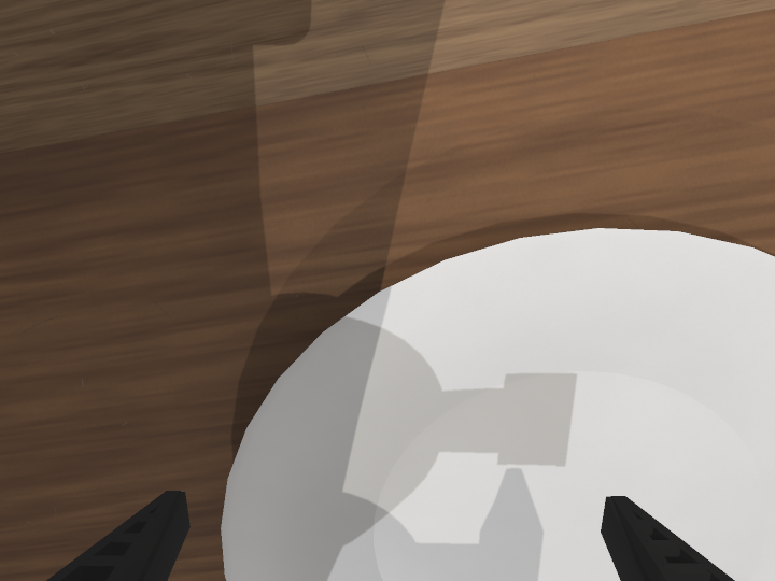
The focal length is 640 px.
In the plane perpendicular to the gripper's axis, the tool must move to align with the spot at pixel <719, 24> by 8.5 cm right and 10.5 cm up.
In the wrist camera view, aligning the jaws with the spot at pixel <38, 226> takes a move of 11.1 cm left and 4.7 cm up.
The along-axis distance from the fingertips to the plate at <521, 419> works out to 6.4 cm.
